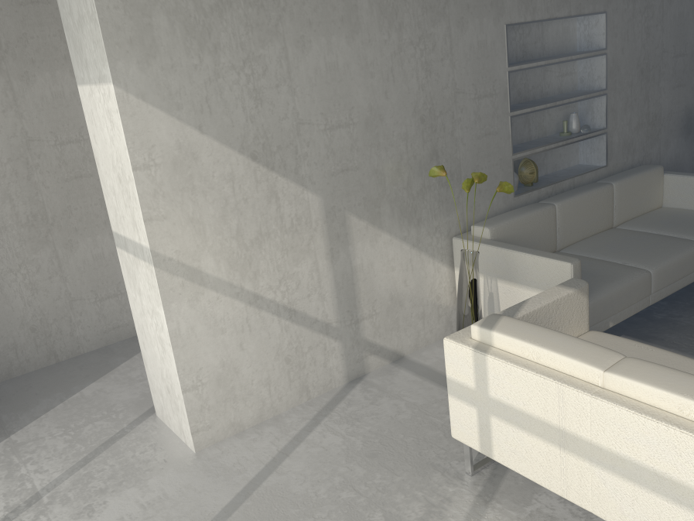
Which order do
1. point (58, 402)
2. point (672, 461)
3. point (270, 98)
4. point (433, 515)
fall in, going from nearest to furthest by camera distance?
point (672, 461), point (433, 515), point (270, 98), point (58, 402)

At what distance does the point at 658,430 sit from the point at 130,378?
2968mm

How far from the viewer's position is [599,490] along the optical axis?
2.15 m

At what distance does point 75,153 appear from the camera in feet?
13.7

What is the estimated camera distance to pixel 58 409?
3719 millimetres

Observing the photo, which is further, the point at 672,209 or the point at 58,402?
the point at 672,209

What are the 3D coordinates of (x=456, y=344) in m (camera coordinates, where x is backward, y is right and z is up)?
(-2.53, 0.41, -0.31)

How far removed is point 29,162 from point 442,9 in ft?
8.20

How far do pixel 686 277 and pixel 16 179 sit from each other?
3.87 m

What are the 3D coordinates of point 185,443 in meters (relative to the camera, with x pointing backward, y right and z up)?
(-3.23, -0.76, -0.86)

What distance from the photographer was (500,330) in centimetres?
245

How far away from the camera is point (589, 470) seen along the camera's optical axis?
2.16m

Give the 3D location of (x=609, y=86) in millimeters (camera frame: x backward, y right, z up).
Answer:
(-4440, 1709, 1134)

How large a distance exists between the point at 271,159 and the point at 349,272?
28.5 inches

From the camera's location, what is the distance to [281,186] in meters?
3.15

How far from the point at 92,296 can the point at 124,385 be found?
2.50 feet

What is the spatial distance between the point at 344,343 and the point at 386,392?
33 cm

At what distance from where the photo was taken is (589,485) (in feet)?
7.15

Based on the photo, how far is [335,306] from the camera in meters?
3.46

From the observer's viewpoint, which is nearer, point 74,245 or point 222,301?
point 222,301

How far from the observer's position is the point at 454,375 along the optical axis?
8.52 feet

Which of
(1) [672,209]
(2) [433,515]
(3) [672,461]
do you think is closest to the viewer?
(3) [672,461]

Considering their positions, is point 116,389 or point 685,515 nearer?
point 685,515
